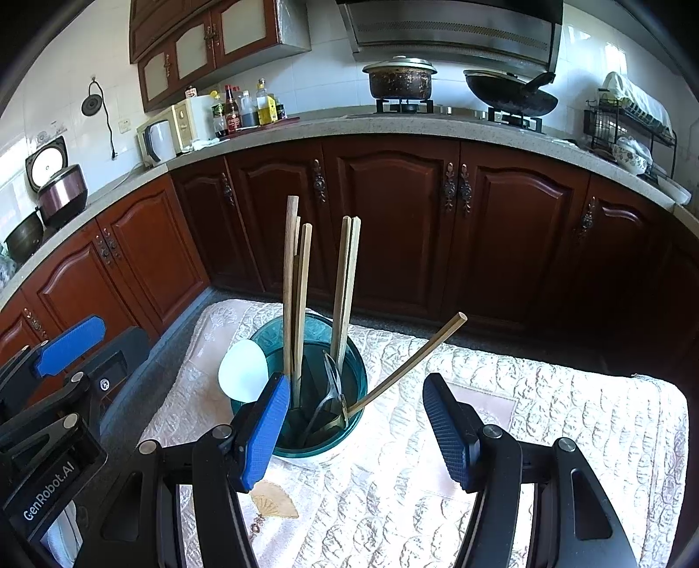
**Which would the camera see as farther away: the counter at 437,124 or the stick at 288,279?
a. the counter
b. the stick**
a. the counter

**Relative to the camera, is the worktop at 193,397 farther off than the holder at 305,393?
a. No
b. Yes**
b. Yes

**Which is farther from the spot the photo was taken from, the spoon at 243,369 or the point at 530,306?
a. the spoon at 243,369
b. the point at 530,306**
b. the point at 530,306

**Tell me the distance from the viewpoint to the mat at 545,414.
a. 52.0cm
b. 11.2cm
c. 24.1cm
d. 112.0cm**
c. 24.1cm

